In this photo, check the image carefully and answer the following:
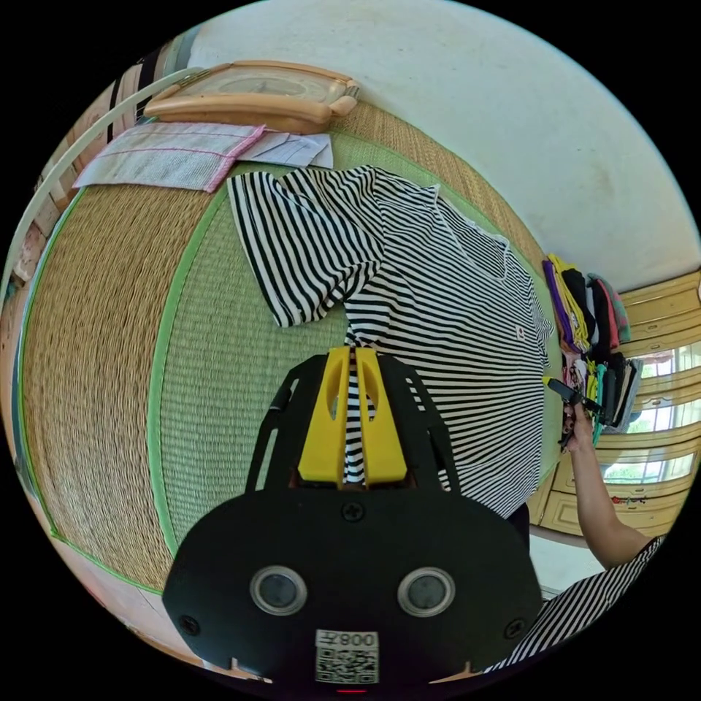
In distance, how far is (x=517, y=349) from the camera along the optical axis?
469 mm

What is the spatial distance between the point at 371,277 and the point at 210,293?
0.656ft

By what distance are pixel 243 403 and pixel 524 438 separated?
710 millimetres

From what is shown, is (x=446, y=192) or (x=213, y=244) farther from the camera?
(x=446, y=192)

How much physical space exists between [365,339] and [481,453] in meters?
0.35

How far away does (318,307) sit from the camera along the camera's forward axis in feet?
0.76

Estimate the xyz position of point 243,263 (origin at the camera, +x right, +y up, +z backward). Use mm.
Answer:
(-134, 111, -210)

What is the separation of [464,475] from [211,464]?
41.4 centimetres

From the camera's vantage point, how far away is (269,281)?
216mm

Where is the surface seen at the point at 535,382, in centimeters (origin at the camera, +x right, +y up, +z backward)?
(60.2, -8.6, -52.0)

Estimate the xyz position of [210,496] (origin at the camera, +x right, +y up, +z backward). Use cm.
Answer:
(-15.9, -15.5, -16.0)

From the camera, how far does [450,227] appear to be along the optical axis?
0.39 meters

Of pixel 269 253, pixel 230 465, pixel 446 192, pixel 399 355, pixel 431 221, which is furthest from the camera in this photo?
pixel 446 192

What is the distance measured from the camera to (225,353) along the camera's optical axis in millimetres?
194

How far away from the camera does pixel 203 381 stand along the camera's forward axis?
0.18 meters

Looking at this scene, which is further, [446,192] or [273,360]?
[446,192]

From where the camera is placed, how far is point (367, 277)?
258mm

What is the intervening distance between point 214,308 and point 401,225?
12.58 inches

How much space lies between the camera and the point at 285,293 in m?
0.22

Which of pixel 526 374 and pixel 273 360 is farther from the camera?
pixel 526 374

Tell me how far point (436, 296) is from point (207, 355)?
0.35m

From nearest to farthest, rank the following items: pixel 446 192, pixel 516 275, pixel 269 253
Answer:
pixel 269 253
pixel 446 192
pixel 516 275

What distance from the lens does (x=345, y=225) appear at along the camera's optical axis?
251mm
